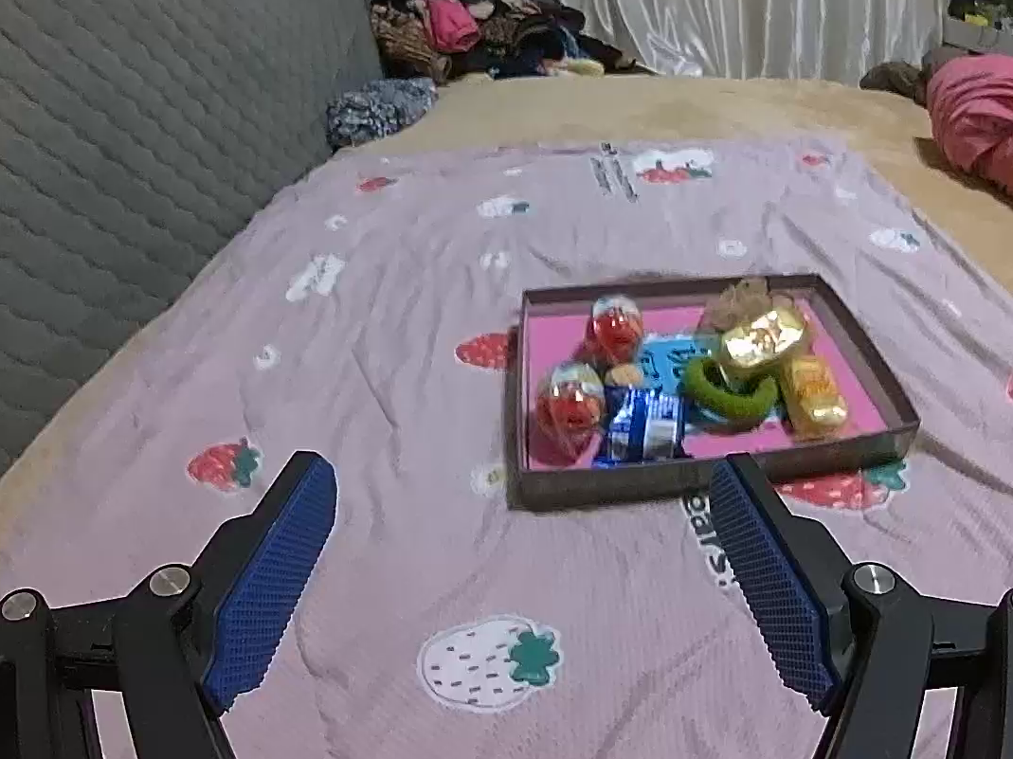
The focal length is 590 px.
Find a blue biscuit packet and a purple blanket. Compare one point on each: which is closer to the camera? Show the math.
Blue biscuit packet: pixel (644, 430), depth ~ 39.8 cm
Purple blanket: pixel (497, 695), depth ~ 25.7 cm
Comparison: 25.7 < 39.8
Closer: purple blanket
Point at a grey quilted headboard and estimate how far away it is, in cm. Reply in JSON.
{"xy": [71, 58], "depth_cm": 51.7}
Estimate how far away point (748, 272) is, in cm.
59.5
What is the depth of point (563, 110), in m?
1.30
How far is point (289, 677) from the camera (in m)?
0.26
